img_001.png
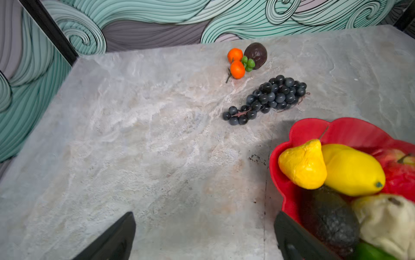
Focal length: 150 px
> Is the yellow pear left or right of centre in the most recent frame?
right
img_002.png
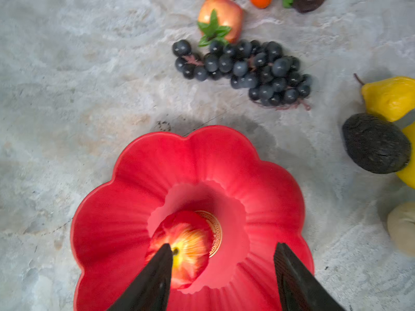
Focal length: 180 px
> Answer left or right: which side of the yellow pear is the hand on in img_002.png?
left
